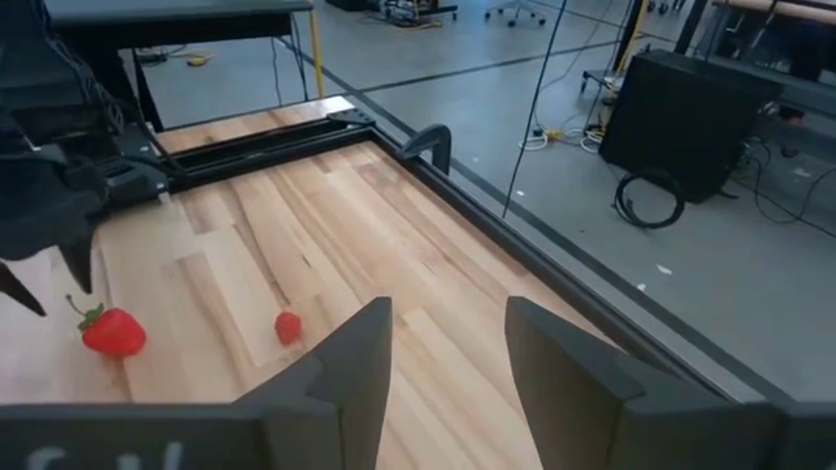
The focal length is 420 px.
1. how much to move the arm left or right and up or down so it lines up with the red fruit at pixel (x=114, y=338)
263 millimeters left, 148 millimeters down
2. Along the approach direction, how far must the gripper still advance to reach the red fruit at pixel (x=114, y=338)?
203 millimeters
